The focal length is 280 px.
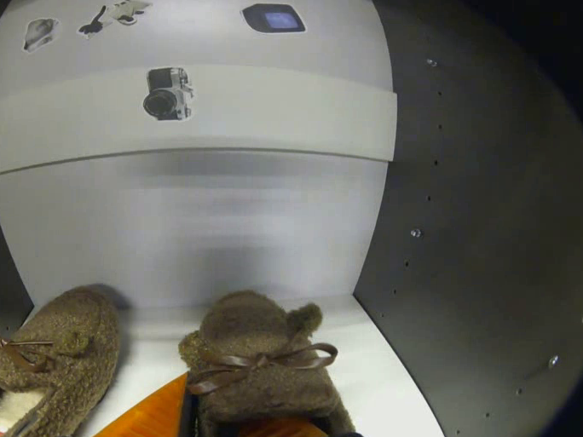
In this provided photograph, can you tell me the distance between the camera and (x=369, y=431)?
13.3 centimetres

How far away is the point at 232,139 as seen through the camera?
18.9 centimetres

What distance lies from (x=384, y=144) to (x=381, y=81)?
0.217ft

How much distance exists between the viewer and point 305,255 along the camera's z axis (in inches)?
9.70

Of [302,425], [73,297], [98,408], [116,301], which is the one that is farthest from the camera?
[116,301]

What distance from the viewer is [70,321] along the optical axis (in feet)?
0.401

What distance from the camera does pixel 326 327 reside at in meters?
0.238

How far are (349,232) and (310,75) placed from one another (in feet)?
0.510

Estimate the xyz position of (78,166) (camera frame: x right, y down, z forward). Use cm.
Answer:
(-14.5, -5.1, 15.5)

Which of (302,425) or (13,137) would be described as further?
(13,137)

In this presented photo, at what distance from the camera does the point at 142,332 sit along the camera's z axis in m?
0.192

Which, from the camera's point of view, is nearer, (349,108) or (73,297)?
(73,297)

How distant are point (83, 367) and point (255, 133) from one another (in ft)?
0.677

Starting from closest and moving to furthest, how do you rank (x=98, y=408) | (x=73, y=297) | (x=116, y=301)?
(x=98, y=408), (x=73, y=297), (x=116, y=301)

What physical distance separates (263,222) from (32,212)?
0.622 ft

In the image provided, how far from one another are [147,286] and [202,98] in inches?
7.15

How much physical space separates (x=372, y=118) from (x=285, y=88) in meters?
0.076

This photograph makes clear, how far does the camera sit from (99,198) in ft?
0.554

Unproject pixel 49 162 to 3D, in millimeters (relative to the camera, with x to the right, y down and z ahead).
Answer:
(-168, -58, 144)

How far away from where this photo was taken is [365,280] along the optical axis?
0.892ft

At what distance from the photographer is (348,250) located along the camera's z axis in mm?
260

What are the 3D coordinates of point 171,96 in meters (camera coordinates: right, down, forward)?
(-0.073, -0.100, 0.164)

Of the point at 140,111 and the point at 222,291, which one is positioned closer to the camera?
the point at 140,111
